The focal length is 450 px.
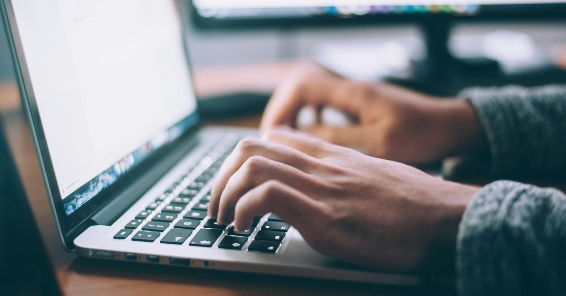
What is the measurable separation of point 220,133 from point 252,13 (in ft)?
0.84

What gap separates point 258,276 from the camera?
13.4 inches

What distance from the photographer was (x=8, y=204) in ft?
1.32

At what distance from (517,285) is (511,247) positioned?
0.02 m

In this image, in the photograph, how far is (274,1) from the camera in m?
0.79

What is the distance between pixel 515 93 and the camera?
0.56 metres

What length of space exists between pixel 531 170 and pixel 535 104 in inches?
3.3

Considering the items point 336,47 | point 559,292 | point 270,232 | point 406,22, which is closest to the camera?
point 559,292

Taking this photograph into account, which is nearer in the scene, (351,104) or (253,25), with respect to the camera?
(351,104)

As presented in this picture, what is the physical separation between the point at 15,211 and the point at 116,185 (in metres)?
0.09

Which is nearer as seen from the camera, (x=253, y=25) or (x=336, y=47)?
(x=253, y=25)

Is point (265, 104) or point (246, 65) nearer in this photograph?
point (265, 104)

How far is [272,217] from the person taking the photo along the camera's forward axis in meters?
0.39

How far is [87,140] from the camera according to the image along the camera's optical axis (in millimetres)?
403

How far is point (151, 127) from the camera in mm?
525

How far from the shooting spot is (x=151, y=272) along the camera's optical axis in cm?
35

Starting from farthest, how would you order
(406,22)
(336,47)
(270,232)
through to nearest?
(336,47), (406,22), (270,232)

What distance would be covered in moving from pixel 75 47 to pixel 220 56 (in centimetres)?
90

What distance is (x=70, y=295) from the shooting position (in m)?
0.33

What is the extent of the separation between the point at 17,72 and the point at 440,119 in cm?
46

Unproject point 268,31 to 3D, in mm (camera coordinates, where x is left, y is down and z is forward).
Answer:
(27, -209, 818)

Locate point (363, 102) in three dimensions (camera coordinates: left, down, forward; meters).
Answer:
(-0.10, -0.06, 0.58)

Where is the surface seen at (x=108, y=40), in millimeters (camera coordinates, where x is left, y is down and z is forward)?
(178, -110, 464)
